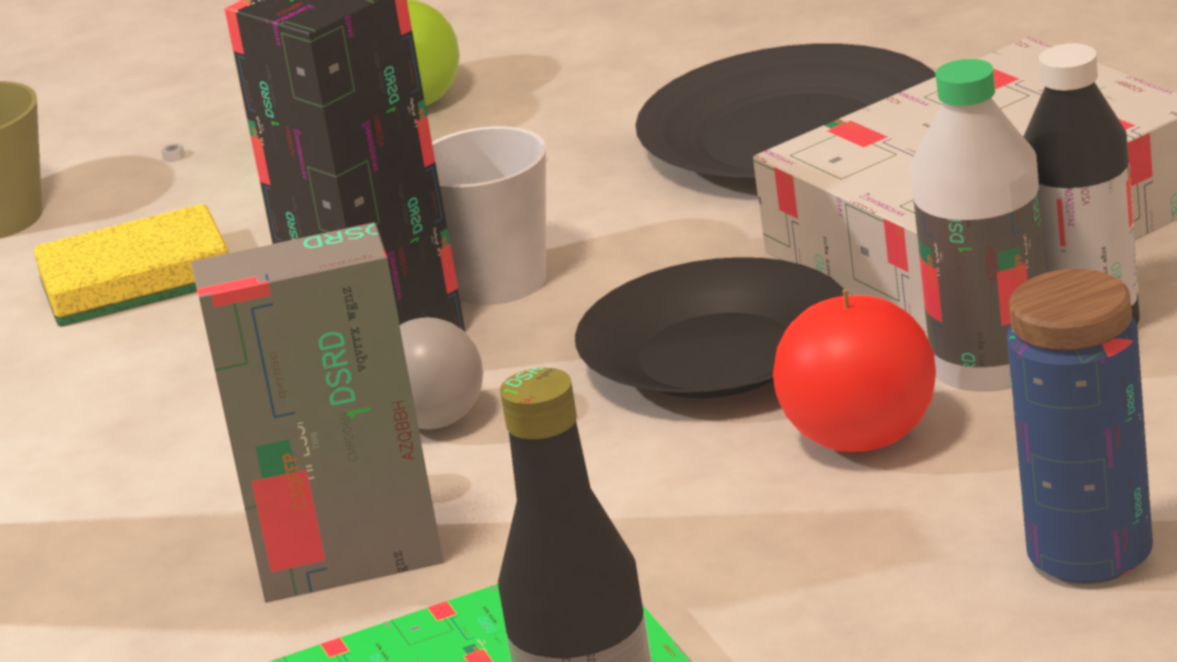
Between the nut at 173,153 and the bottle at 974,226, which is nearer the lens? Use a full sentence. Of the bottle at 974,226 and the nut at 173,153, the shallower in depth is the bottle.
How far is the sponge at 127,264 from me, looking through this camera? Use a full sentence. Relative to the camera, the sponge at 127,264 sits at a depth of 6.7 feet.
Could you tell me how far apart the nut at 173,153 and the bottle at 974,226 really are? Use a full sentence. As the crow flies, the nut at 173,153 to the bottle at 974,226 is 2.2 feet.
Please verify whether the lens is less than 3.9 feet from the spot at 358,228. no
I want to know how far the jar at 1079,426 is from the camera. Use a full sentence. The jar at 1079,426 appears at a camera distance of 5.2 feet.
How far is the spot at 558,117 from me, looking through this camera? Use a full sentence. The distance from the camera to the spot at 558,117 is 7.3 feet.
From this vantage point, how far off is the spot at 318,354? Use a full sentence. Seen from the camera, the spot at 318,354 lies at a depth of 5.5 feet.
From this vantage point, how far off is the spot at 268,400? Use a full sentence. The range from the camera to the spot at 268,400 is 5.5 feet.
